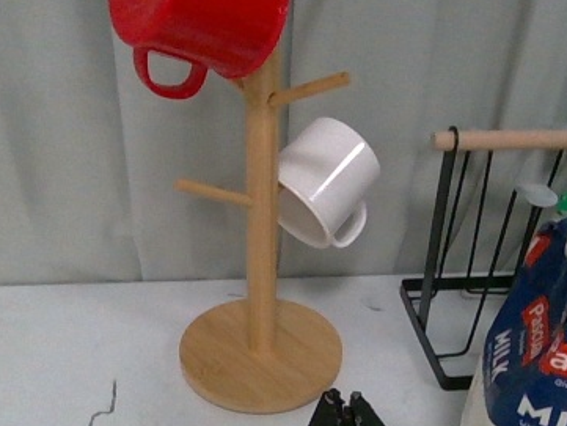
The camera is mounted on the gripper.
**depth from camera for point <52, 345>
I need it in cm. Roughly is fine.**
That's 49 cm.

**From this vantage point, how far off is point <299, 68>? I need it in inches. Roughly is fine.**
It's roughly 18 in from the lens.

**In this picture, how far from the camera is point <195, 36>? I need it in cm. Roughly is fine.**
About 32 cm.

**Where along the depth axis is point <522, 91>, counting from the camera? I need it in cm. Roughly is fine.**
It's roughly 49 cm from the lens.

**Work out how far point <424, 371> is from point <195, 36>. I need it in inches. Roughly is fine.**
approx 12 in

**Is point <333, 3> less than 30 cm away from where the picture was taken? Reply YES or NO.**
NO

